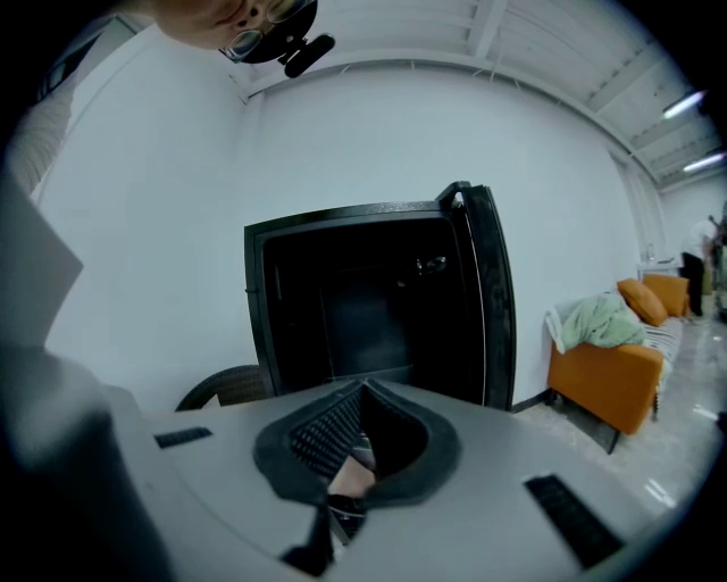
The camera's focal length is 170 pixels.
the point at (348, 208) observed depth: 249 mm
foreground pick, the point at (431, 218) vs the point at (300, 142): the point at (431, 218)
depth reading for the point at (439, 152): 733 mm
